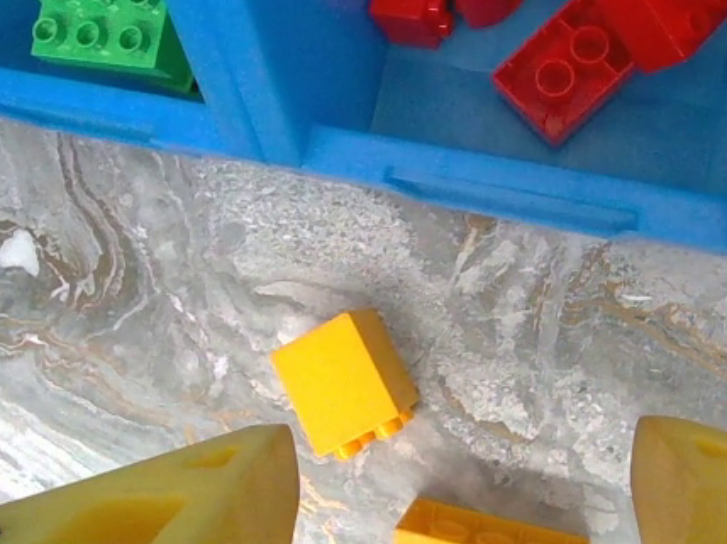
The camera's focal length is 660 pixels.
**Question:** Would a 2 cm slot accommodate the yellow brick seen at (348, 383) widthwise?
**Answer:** no

